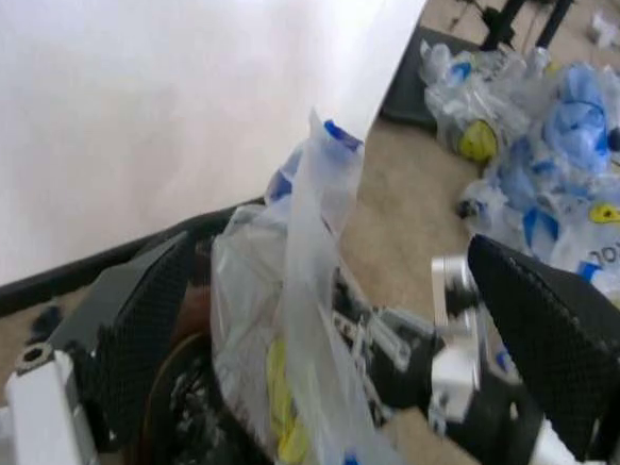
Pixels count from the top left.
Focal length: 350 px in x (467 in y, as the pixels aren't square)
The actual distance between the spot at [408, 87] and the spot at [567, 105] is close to 42 cm.
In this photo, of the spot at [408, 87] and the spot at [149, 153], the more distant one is the spot at [408, 87].
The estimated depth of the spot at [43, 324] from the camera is 51 cm.
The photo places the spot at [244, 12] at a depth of 43 cm.
